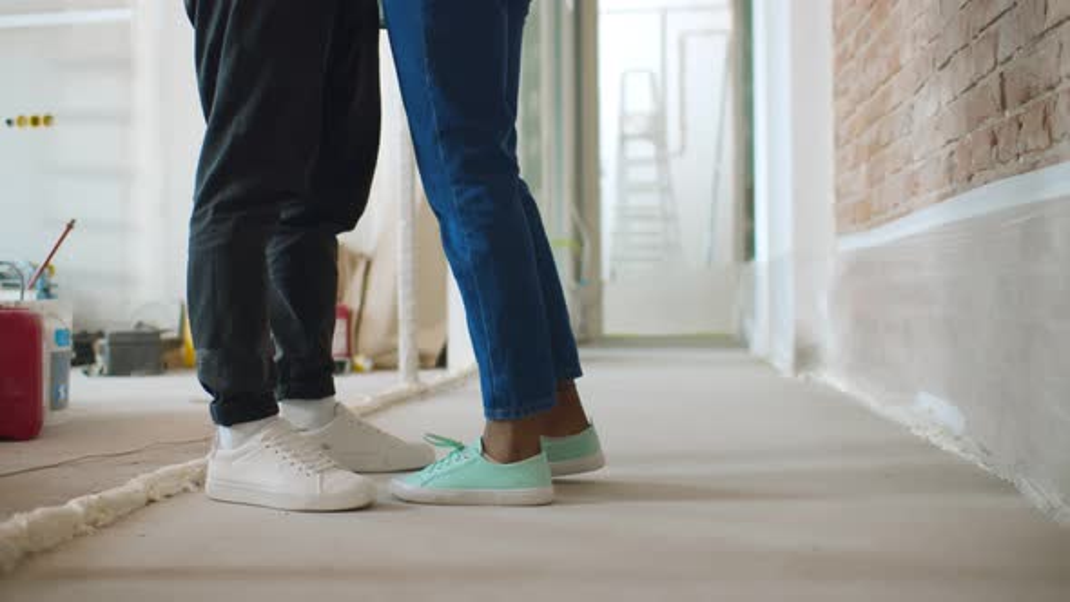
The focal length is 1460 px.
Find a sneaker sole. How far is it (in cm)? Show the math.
Pixel: (283, 499)
Edge pixels: (205, 492), (370, 504)
Size in pixels = sqrt((370 - 205)**2 + (504 - 492)**2) = 165 px
Actual size ~ 26.6 cm
Distance from the camera = focal length * actual size / size in pixels = 1460 * 26.6 / 165 = 235.4 cm
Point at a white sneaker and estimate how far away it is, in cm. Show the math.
Pixel: (283, 474)
Edge pixels: (209, 463), (374, 488)
Size in pixels = sqrt((374 - 209)**2 + (488 - 463)**2) = 167 px
Actual size ~ 26.5 cm
Distance from the camera = focal length * actual size / size in pixels = 1460 * 26.5 / 167 = 231.7 cm
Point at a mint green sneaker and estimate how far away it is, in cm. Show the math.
Pixel: (476, 479)
Edge pixels: (394, 479), (552, 481)
Size in pixels = sqrt((552 - 394)**2 + (481 - 479)**2) = 158 px
Actual size ~ 25.4 cm
Distance from the camera = focal length * actual size / size in pixels = 1460 * 25.4 / 158 = 234.7 cm
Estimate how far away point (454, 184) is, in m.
2.306
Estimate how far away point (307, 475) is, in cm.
230.6
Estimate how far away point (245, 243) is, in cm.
231.2
